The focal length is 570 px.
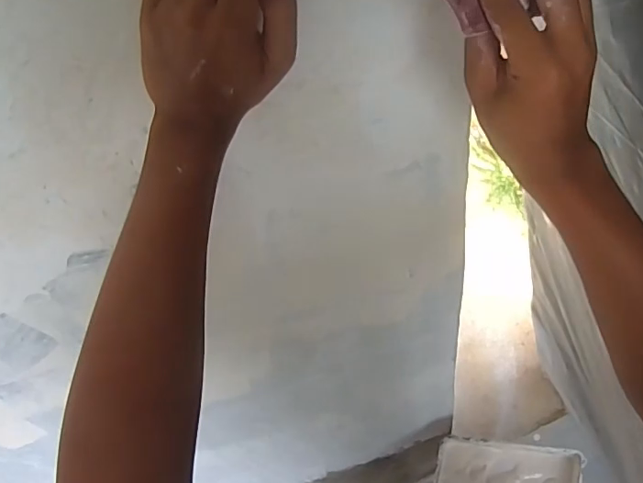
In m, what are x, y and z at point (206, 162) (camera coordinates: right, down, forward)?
(-0.070, -0.047, 0.334)

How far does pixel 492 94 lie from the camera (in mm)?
290

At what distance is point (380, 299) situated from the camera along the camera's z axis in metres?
0.63

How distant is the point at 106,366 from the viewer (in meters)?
0.28

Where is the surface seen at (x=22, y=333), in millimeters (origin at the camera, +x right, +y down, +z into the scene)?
(-295, 86, 489)

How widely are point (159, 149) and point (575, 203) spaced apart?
25.1 centimetres

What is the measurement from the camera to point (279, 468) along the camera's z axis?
3.203 feet

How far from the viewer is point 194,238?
0.33 meters

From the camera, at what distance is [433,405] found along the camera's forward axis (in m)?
0.94

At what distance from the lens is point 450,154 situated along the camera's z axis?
483 mm

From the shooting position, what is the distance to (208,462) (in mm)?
871

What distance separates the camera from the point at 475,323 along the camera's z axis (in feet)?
5.61

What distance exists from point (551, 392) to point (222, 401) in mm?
1176

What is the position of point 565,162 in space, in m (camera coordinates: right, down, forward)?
(0.138, -0.045, 0.297)
